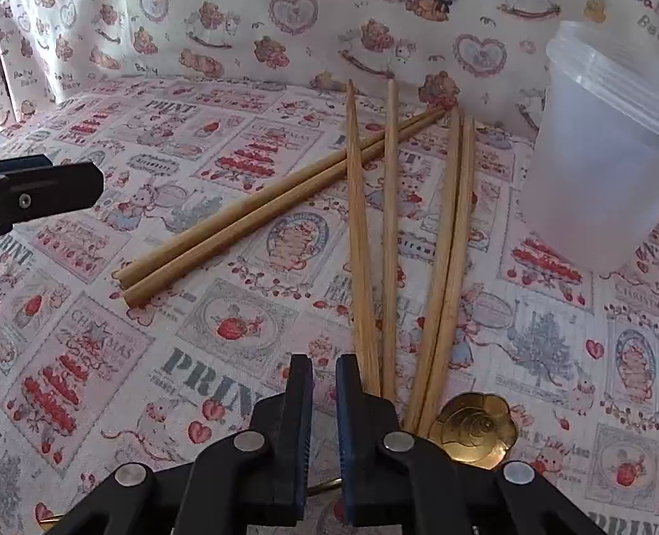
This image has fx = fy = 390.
For this photo, is the surface at (244,267) or the surface at (163,31) closer to the camera? -> the surface at (244,267)
Pick the farther one: the surface at (112,354) or the surface at (289,188). -> the surface at (289,188)
Please compute the straight-line distance between the surface at (112,354) and the surface at (163,31). Measure in cm. -> 28cm
At what distance from the camera does the surface at (340,497) appear in cm? -> 11cm
